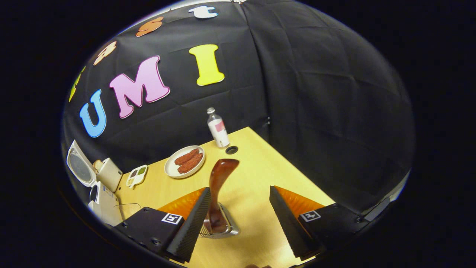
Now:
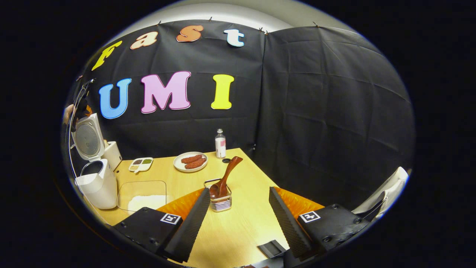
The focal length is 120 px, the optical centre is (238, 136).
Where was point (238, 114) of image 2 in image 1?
[237, 85]
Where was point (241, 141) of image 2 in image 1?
[249, 116]
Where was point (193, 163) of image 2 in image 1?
[188, 163]
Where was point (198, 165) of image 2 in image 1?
[193, 164]
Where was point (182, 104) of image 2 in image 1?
[160, 92]
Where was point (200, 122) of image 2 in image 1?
[190, 106]
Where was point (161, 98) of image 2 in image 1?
[134, 94]
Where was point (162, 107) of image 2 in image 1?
[139, 104]
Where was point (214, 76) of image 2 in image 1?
[190, 50]
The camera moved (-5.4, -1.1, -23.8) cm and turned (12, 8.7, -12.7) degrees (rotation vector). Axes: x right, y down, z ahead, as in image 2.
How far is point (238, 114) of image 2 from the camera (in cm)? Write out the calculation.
In image 1: (237, 85)
Lens distortion: too large to triangulate
Depth: about 101.7 cm
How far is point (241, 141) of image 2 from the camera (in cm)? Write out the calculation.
In image 1: (249, 116)
Lens distortion: small
Without the rotation = (249, 116) rotated by (-12, -8.7, 12.7) degrees = (232, 142)
Parallax in x = 232 - 241 = -9 px, too small to triangulate
Depth: about 111.1 cm
